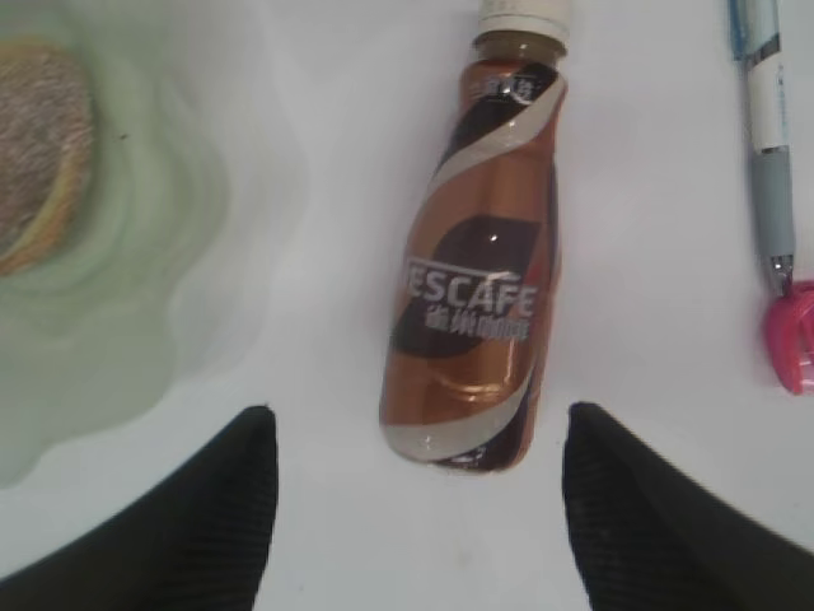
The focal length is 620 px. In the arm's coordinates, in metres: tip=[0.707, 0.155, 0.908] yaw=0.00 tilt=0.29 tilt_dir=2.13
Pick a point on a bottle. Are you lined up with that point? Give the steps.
Bottle: at (481, 255)
Going straight down, the gripper lands at: (457, 351)
Gap right in the image ≈ 0.007 m
Gap up in the image ≈ 0.032 m
Image right, in the arm's axes = (cos(yaw), sin(yaw)) = (cos(0.00), sin(0.00)) = (1.000, 0.000)
Image up, in the arm's axes = (-sin(yaw), cos(yaw)) = (0.000, 1.000)
Move = gap right × image right + gap up × image up = 0.007 × (1.000, 0.000) + 0.032 × (0.000, 1.000) = (0.007, 0.032) m
Goal = tip + move = (0.707, 0.155) + (0.007, 0.032) = (0.714, 0.187) m
Distance to move = √(0.007² + 0.032²) = 0.033 m
Lined up (within 0.02 m)? 0.033 ≥ 0.02, so no
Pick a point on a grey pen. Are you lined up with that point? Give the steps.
Grey pen: at (756, 19)
Going straight down, the gripper lands at: (457, 351)
Gap right in the image ≈ 0.100 m
Gap up in the image ≈ 0.115 m
Image right, in the arm's axes = (cos(yaw), sin(yaw)) = (cos(0.00), sin(0.00)) = (1.000, 0.000)
Image up, in the arm's axes = (-sin(yaw), cos(yaw)) = (0.000, 1.000)
Move = gap right × image right + gap up × image up = 0.100 × (1.000, 0.000) + 0.115 × (0.000, 1.000) = (0.100, 0.115) m
Goal = tip + move = (0.707, 0.155) + (0.100, 0.115) = (0.807, 0.270) m
Distance to move = √(0.100² + 0.115²) = 0.152 m
Lined up (within 0.02 m)? 0.152 ≥ 0.02, so no
